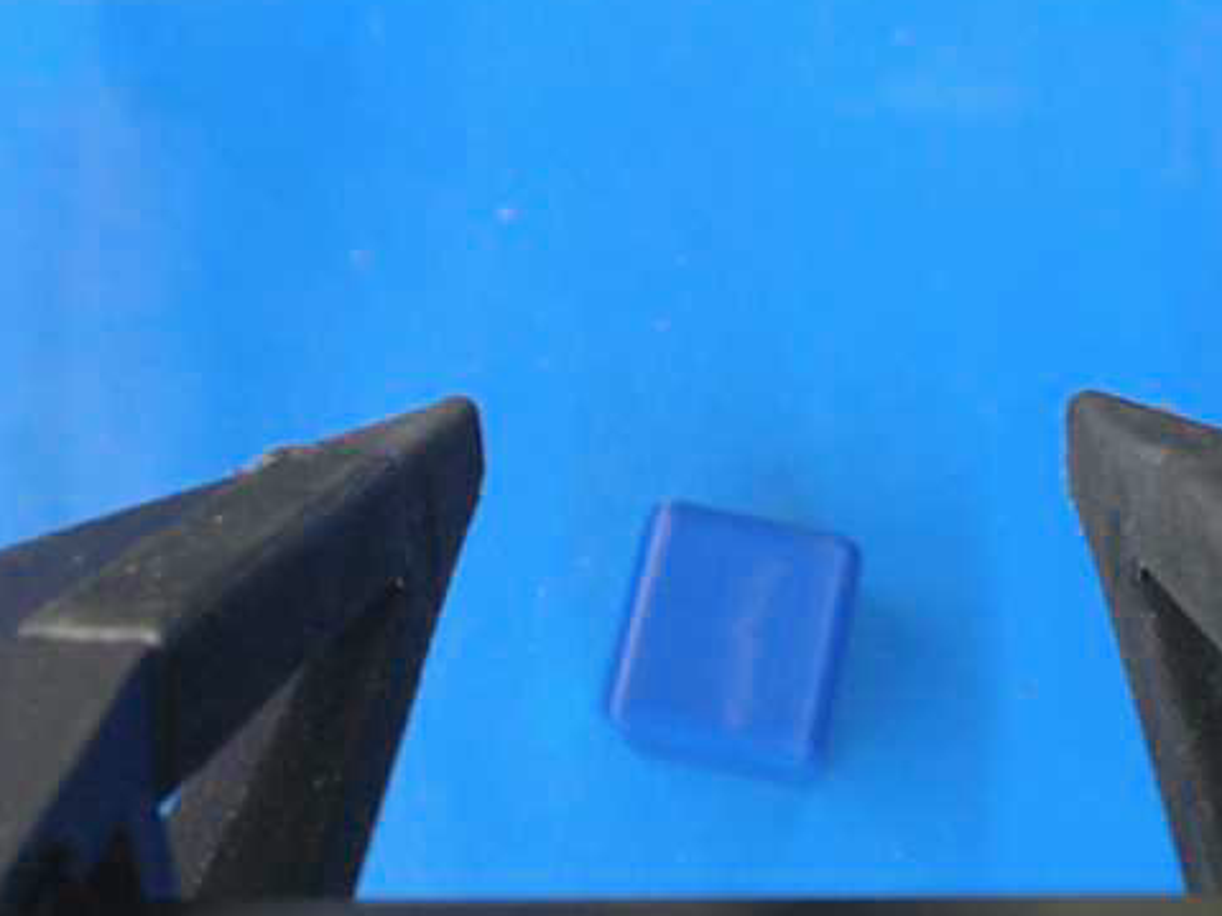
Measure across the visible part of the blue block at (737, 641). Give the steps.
Real size ~ 3.8 cm
Edges: (624, 618), (836, 662)
Size in the image = sqrt((836 - 624)**2 + (662 - 618)**2) = 217 px
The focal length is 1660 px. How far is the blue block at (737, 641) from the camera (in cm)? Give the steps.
Distance from the camera = focal length * real size / size in the image = 1660 * 3.8 / 217 = 29.1 cm
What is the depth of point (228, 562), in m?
0.104
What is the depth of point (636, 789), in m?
0.317
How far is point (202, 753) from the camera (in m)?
0.098
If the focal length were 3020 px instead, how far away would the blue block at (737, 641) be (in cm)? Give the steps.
Distance from the camera = focal length * real size / size in the image = 3020 * 3.8 / 217 = 52.9 cm
